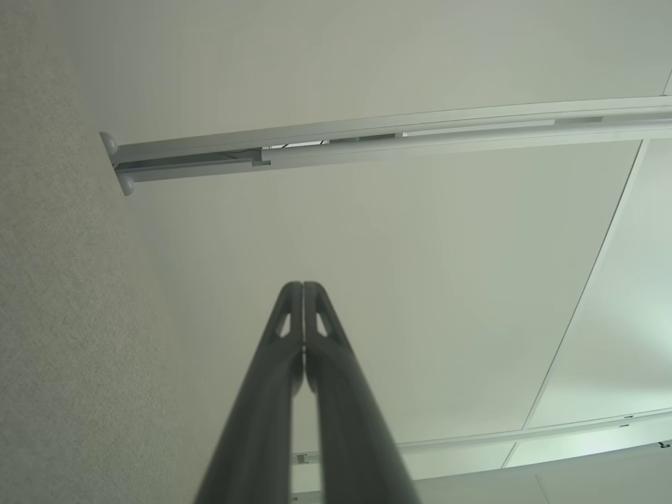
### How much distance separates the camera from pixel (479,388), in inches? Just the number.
39.9

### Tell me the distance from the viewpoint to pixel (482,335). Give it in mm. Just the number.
897

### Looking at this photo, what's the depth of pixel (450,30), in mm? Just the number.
531

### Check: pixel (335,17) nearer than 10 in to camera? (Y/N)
N.

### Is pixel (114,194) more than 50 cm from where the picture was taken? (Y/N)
N.

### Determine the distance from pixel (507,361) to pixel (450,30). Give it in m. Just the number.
0.820

